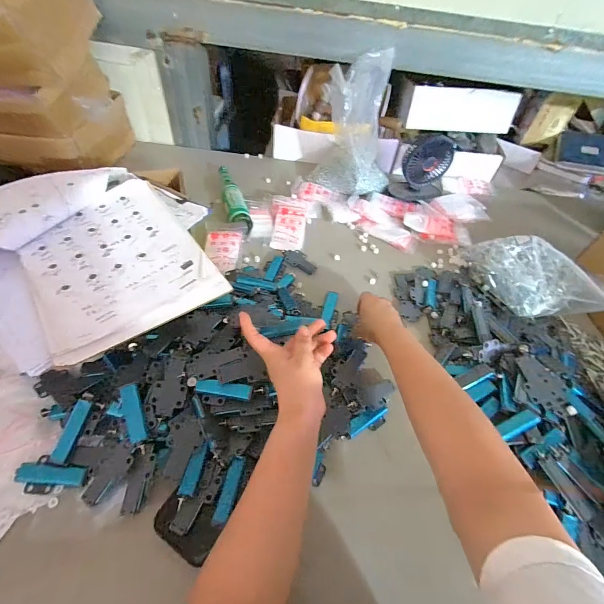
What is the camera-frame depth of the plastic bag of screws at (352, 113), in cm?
76.3
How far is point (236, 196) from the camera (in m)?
0.753
